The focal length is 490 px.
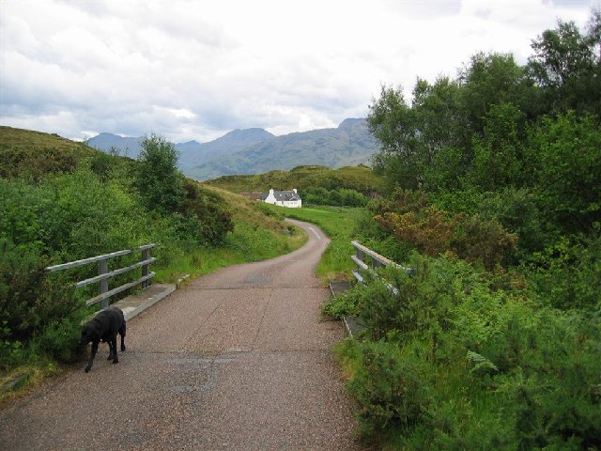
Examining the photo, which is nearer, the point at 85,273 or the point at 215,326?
the point at 215,326

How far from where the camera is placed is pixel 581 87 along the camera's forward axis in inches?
1027

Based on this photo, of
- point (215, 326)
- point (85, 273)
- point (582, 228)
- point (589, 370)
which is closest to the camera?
point (589, 370)

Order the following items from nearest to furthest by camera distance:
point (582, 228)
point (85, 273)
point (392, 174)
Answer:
point (85, 273) → point (582, 228) → point (392, 174)

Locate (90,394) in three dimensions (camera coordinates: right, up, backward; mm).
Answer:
(-2536, -2036, -5867)

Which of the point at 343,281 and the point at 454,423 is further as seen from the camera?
the point at 343,281

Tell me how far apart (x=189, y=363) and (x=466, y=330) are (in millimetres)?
3888

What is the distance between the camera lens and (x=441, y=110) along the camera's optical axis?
3631 cm

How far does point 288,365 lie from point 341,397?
54.8 inches

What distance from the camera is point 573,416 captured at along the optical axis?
9.95 ft

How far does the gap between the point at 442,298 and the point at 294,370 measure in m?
2.23

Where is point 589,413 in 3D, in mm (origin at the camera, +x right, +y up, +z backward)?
(1762, -1149, -2963)

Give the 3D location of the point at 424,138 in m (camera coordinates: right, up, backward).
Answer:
(9.36, 6.53, -36.53)

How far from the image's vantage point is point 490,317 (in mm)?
6070

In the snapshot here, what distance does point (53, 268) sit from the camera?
733 cm

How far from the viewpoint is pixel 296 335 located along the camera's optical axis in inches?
334

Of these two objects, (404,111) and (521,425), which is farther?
(404,111)

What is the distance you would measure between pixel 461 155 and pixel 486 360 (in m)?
23.1

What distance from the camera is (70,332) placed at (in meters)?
6.80

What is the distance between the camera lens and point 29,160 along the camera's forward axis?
34156 mm

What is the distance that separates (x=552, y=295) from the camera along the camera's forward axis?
9062 mm

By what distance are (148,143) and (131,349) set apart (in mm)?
16971

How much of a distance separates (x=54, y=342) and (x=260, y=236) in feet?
105
